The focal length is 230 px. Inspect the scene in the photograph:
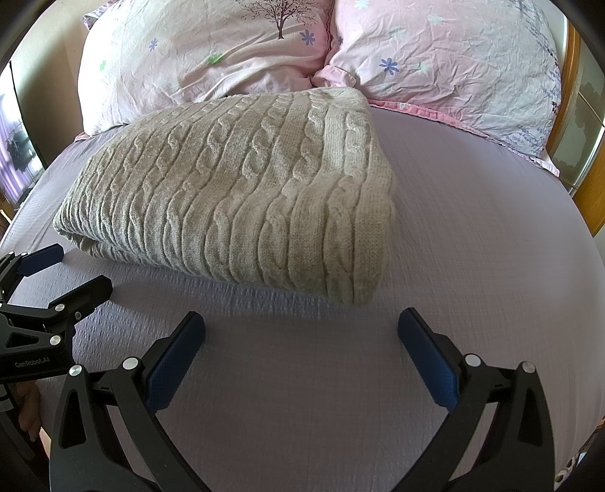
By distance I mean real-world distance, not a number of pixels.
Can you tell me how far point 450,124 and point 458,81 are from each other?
71 mm

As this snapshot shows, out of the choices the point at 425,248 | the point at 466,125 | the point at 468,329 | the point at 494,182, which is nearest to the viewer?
the point at 468,329

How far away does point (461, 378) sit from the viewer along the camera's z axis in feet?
0.199

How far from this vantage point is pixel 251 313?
131 mm

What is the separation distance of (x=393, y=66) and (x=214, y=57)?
0.728ft

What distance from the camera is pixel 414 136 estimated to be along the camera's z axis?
231 mm

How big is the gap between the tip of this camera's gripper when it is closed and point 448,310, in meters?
0.100

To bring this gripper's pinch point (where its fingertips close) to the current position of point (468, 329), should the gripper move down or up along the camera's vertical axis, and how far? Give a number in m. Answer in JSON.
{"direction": "down", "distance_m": 0.022}

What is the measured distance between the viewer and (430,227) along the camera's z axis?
171mm

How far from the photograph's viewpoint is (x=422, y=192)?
192 millimetres

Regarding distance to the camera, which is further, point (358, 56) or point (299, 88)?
point (299, 88)

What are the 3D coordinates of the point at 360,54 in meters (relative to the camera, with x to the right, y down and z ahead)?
(0.072, -0.236, 0.209)

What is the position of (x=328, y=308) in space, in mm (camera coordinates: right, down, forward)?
(15, 36, 133)

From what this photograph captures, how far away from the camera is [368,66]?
0.217m

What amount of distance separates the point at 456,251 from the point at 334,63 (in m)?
0.267

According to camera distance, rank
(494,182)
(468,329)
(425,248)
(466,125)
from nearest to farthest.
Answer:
1. (468,329)
2. (425,248)
3. (494,182)
4. (466,125)

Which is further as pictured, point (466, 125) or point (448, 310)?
point (466, 125)

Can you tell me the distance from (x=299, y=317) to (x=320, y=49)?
1.041ft

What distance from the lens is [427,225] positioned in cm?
17.2

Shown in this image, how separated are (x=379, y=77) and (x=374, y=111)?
0.048 m

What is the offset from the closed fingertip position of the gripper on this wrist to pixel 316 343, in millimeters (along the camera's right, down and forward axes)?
(7, 18, -7)

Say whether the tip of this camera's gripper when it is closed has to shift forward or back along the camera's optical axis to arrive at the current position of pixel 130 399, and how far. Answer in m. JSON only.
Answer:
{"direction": "back", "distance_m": 0.079}

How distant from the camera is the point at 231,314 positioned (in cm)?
13.1

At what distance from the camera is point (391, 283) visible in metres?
0.152

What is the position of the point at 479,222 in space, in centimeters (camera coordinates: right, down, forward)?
(16.8, -2.2, 17.3)

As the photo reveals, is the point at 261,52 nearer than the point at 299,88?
Yes

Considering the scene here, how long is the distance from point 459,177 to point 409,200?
0.282 ft
